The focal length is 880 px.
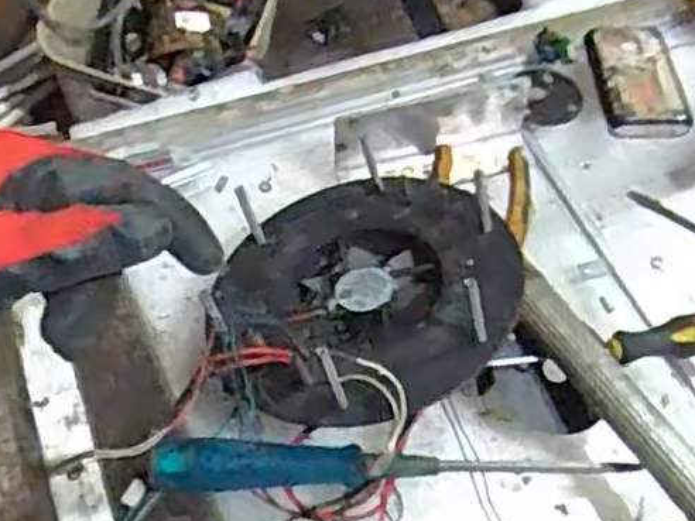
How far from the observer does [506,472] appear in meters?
0.46

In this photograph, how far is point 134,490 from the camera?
1.484 ft

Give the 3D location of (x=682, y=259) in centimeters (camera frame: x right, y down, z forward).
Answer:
(21.3, -0.1, 54.7)

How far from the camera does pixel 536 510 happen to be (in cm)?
45.3

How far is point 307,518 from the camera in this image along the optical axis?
0.45 m

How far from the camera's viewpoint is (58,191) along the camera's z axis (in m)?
0.35

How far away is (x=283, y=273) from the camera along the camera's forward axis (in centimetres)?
51.3

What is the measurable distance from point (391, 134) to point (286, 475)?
235 mm

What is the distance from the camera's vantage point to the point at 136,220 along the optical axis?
0.35 meters

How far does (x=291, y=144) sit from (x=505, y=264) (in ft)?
0.66

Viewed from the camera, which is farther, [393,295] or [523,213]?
[523,213]

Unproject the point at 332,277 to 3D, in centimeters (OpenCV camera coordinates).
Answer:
(-0.8, 1.0, 50.6)

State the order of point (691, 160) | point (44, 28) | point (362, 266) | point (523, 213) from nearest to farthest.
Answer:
point (362, 266) < point (523, 213) < point (691, 160) < point (44, 28)

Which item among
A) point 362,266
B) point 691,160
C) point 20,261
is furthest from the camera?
point 691,160

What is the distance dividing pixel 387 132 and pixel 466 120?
54 millimetres

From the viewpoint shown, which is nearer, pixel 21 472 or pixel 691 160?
pixel 21 472

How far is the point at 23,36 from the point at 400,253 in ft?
2.21

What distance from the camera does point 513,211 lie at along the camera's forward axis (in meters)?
0.55

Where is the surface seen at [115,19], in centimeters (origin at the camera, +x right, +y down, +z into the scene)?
(-23.4, -24.4, 91.1)

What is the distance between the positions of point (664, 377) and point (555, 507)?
0.10 m

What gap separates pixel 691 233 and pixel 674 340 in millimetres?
103

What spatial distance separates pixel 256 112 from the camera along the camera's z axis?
2.022ft

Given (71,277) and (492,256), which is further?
(492,256)
